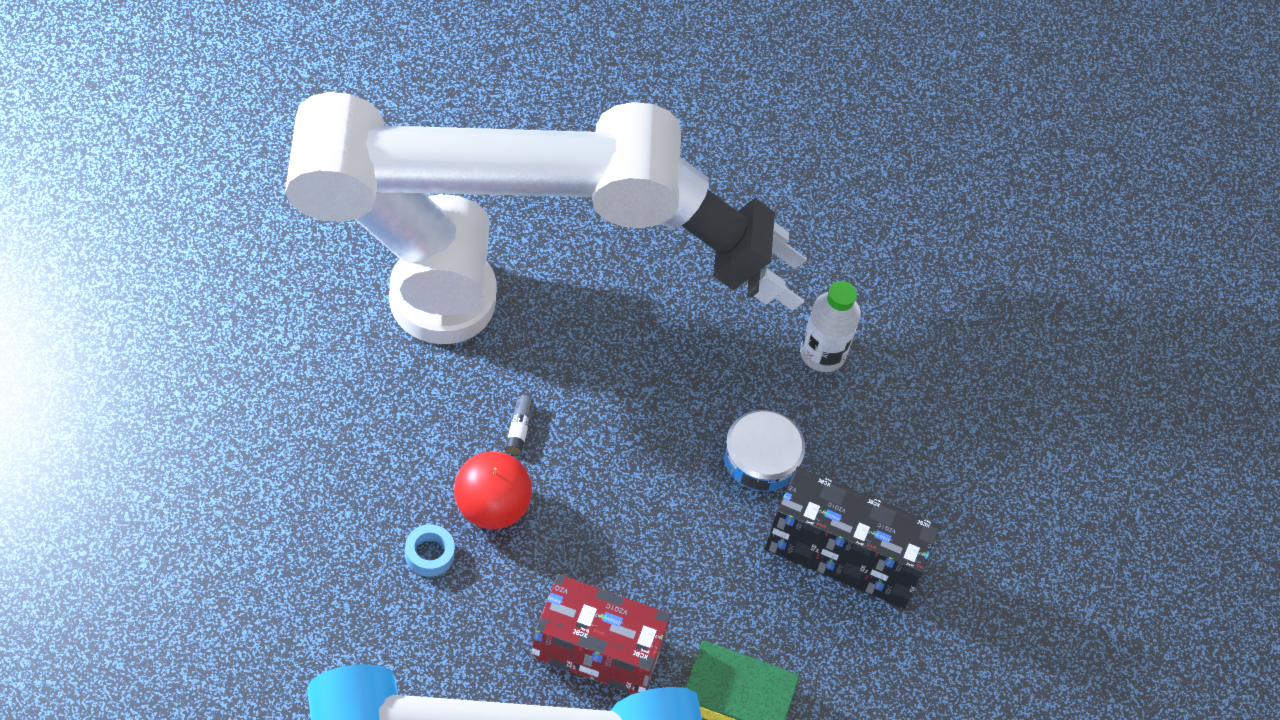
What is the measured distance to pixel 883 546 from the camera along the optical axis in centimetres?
231.2

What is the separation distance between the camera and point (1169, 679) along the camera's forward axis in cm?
236.8

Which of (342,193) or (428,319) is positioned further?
(428,319)

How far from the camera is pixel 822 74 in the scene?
107.79 inches

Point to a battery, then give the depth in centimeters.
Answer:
(519, 425), 242.4 centimeters

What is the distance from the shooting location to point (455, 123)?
2.644m

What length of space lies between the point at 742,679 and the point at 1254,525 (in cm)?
61.4

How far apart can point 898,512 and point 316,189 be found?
677 millimetres

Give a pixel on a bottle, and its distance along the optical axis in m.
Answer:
(831, 328), 2.445 m

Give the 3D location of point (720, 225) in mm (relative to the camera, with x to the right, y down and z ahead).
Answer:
(85, -142, 2388)

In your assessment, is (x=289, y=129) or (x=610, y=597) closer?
(x=610, y=597)

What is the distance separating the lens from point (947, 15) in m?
2.806

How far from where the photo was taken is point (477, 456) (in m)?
2.349

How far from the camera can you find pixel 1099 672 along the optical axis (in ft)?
7.756

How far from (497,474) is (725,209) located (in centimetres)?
36.9

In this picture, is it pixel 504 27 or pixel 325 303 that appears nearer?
pixel 325 303

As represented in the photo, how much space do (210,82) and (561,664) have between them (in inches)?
32.74

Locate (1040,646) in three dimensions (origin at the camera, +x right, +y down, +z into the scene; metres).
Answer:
(0.419, 0.300, 2.372)

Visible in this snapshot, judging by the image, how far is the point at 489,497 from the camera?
2320 millimetres
